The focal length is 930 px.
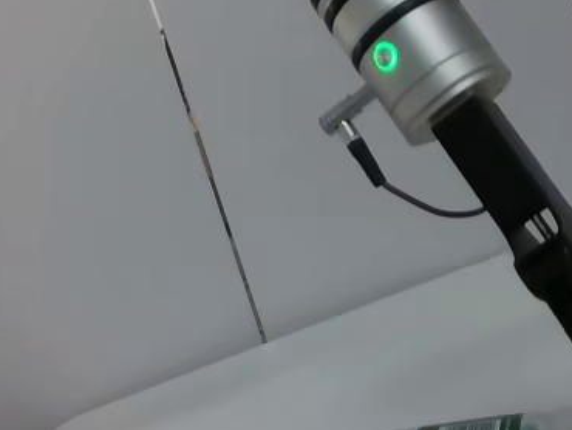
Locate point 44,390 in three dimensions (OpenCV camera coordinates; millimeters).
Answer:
(-219, 160, 889)

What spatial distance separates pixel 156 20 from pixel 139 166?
0.439 ft

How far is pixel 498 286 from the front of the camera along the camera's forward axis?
0.850 m

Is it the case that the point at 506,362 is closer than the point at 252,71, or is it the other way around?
the point at 506,362

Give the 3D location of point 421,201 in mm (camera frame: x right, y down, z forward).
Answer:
(133, -13, 916)

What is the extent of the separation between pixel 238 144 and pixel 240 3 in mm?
131

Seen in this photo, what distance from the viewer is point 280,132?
902 millimetres

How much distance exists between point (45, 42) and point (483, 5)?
413 millimetres

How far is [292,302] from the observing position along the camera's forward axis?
92.6cm

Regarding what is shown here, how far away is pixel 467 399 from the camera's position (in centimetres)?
63.3

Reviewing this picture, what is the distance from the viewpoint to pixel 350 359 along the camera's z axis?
790mm

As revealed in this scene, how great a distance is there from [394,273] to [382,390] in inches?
10.04

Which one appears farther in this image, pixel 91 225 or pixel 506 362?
pixel 91 225

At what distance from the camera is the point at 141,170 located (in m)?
0.884

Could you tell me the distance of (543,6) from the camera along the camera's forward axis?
0.920 metres

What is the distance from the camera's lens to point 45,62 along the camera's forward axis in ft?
2.805

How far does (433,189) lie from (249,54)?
22.6cm

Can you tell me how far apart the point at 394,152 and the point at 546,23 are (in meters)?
0.202

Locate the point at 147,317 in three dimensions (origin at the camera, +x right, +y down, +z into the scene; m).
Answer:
(-0.129, 0.096, 0.899)

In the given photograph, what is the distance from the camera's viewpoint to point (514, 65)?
0.926 meters
